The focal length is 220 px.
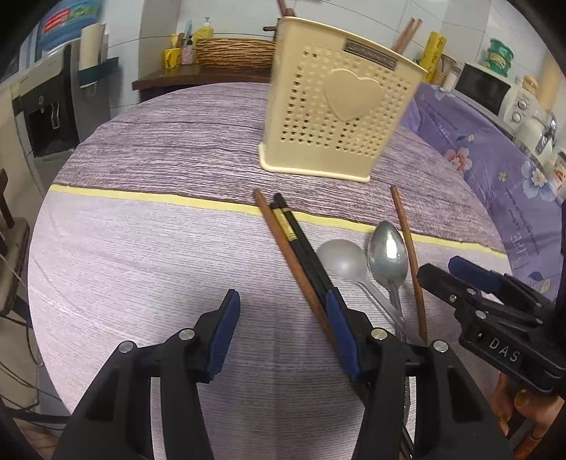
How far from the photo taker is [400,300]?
0.149 m

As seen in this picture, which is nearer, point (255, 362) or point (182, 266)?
point (255, 362)

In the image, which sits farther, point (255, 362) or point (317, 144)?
point (317, 144)

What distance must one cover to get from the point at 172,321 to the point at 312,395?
0.092 m

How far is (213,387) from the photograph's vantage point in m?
0.092

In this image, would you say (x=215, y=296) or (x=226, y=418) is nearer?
(x=226, y=418)

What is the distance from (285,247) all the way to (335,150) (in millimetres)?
121

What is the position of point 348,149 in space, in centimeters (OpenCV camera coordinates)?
(6.8, -9.2, 20.6)

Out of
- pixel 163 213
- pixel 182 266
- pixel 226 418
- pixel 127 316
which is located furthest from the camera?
pixel 163 213

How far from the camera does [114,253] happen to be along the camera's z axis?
0.126m

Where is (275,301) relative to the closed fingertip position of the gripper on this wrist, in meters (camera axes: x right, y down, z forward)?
(-0.005, 0.006, 0.002)

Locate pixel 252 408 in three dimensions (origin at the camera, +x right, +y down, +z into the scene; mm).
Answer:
(-17, 91, 88)

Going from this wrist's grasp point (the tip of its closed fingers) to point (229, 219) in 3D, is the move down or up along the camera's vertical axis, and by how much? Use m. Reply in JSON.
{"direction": "up", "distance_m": 0.049}

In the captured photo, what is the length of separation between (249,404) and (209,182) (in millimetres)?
181

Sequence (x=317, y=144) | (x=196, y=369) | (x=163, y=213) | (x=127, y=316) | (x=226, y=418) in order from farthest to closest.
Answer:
(x=317, y=144)
(x=163, y=213)
(x=127, y=316)
(x=226, y=418)
(x=196, y=369)

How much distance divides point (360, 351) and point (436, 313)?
0.430 ft

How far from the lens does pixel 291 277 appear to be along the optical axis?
14.6 cm

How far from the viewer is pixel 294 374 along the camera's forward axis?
105 mm

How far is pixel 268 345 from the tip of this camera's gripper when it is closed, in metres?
0.033

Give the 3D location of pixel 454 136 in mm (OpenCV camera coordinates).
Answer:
(704, -416, 610)

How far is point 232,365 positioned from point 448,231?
0.940ft

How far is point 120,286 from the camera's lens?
4.46 inches

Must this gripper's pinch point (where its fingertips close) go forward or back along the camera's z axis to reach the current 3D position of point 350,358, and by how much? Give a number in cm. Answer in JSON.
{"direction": "back", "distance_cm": 6.0}

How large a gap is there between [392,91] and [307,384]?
0.791ft

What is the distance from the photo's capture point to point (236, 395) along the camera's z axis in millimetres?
92

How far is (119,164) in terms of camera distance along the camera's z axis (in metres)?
0.187

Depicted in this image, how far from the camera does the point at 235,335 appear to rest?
0.375 feet
